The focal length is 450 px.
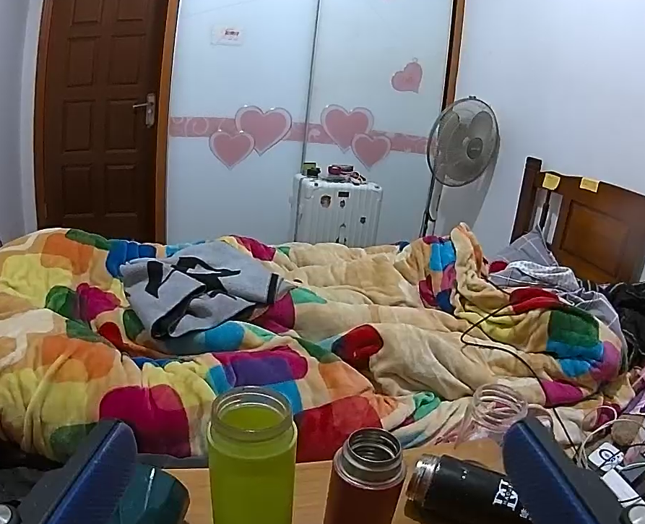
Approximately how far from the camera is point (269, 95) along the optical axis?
2.17m

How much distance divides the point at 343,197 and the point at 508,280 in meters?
1.06

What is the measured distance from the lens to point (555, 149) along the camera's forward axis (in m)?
1.65

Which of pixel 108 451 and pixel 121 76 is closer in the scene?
pixel 108 451

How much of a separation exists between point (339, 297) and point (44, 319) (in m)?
0.68

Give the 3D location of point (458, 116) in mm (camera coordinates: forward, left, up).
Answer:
(1874, -611, 664)

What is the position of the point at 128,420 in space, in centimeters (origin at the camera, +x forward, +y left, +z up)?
(56.4, 27.8, -22.2)

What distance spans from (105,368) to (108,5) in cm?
264.4

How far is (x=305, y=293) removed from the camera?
994 mm

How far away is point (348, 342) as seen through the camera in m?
0.83

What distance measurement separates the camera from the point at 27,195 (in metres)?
2.47

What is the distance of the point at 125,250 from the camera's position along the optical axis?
1100mm

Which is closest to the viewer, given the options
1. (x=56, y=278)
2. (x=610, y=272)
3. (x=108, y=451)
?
(x=108, y=451)

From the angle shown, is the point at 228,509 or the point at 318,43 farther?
the point at 318,43

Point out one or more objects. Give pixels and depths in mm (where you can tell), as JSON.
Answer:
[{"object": "dark teal faceted cup", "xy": [144, 523], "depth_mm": 296}, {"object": "clear glass jar", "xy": [498, 407]}, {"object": "open brown-red flask", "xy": [362, 496], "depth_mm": 310}, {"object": "colourful quilt", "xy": [249, 350]}, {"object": "black flask", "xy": [473, 498], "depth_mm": 369}, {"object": "open green bottle", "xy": [250, 498], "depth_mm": 269}]

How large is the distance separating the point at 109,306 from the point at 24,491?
0.53 metres

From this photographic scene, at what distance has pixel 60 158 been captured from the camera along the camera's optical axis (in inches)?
98.44

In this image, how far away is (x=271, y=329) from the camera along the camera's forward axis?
915 millimetres
